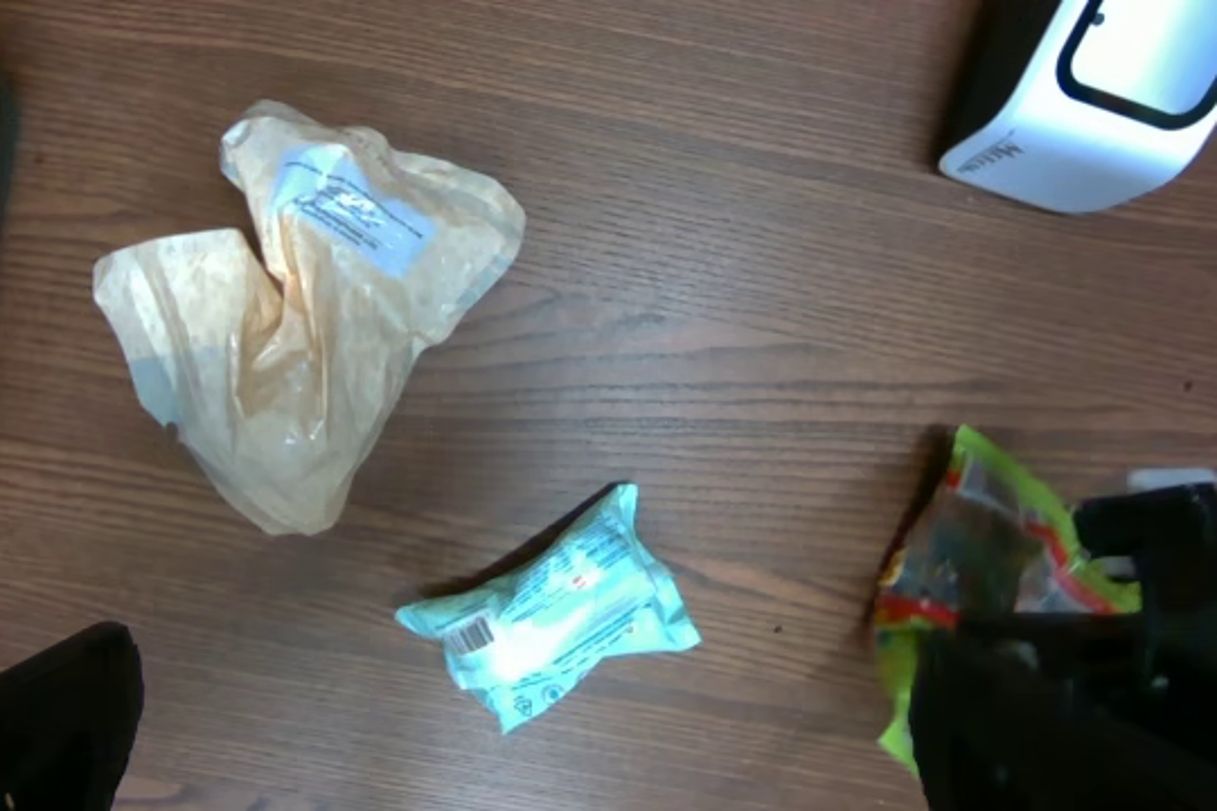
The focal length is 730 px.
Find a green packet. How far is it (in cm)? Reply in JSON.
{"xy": [587, 607], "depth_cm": 34.0}
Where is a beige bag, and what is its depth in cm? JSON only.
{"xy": [271, 359], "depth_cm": 30.6}
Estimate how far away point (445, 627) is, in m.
0.339
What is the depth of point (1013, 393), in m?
0.389
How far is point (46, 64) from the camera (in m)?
0.348
